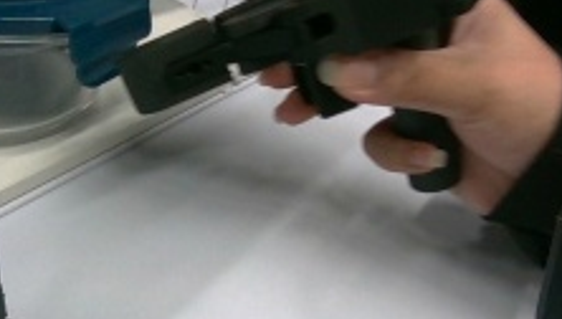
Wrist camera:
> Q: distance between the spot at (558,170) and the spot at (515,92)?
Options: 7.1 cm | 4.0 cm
4.0 cm
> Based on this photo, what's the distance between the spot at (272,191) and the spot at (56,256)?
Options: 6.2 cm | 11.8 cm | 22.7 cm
11.8 cm
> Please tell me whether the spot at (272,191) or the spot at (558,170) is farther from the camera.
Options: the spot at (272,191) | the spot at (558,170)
the spot at (272,191)
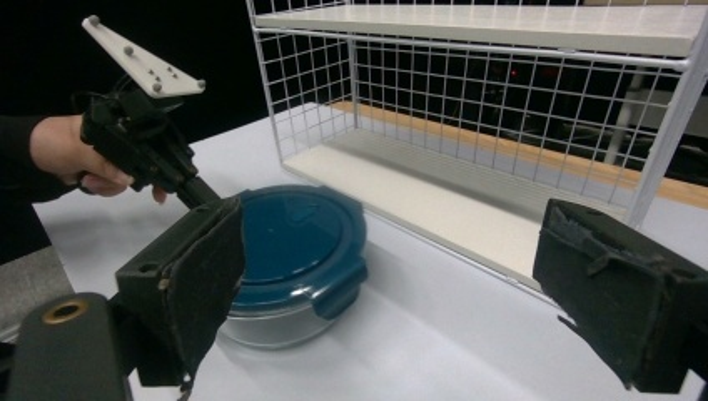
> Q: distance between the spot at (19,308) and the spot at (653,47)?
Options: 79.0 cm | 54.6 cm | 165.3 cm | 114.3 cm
165.3 cm
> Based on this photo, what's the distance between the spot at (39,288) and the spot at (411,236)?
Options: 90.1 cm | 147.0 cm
147.0 cm
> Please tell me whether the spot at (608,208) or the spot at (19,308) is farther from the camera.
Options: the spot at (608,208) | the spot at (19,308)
the spot at (19,308)
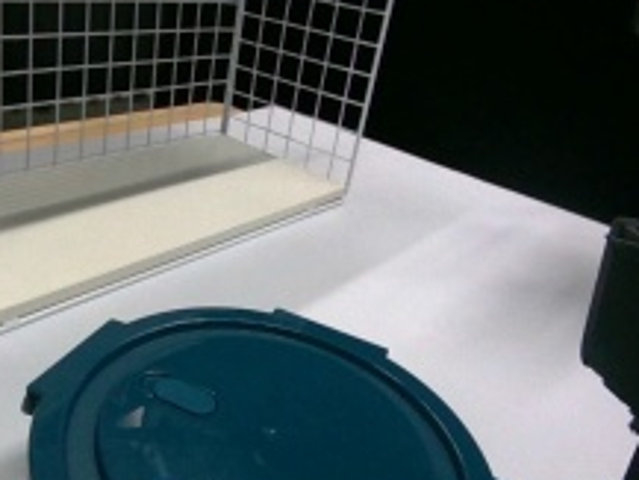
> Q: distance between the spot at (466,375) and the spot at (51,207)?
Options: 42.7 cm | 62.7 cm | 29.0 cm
29.0 cm
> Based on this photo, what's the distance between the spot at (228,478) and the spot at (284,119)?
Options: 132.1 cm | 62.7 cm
62.7 cm
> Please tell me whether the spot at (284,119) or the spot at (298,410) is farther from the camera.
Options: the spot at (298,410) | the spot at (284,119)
the spot at (284,119)
